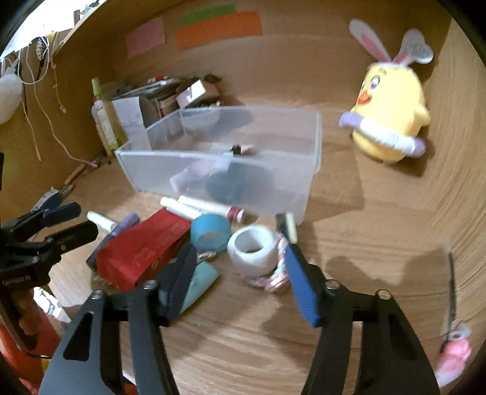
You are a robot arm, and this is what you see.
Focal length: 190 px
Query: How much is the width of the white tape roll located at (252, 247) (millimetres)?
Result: I'd put it at 36 mm.
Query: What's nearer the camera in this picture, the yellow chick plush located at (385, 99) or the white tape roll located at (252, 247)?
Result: the white tape roll
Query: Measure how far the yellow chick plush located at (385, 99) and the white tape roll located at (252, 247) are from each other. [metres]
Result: Estimated: 0.27 m.
